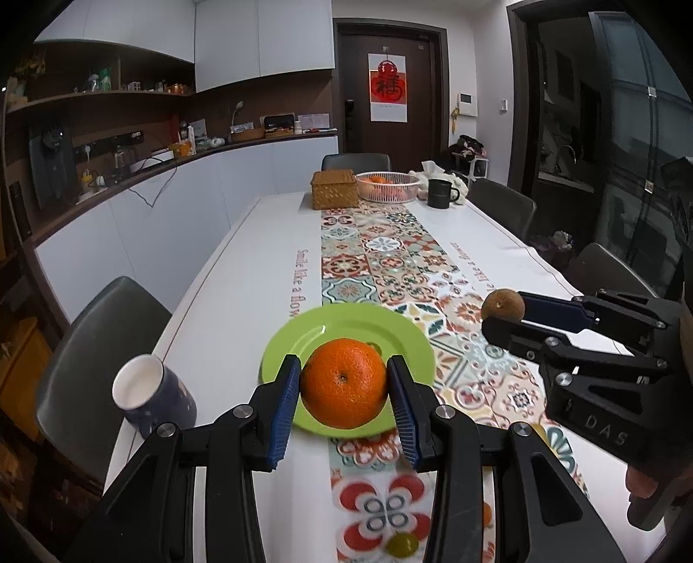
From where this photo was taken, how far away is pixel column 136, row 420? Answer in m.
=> 0.189
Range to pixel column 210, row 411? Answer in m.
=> 0.283
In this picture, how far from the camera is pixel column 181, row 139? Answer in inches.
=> 49.4
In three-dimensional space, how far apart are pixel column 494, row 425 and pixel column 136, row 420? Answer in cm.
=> 39.6
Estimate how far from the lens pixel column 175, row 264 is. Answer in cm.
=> 113.7
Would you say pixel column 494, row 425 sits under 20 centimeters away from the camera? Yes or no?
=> No
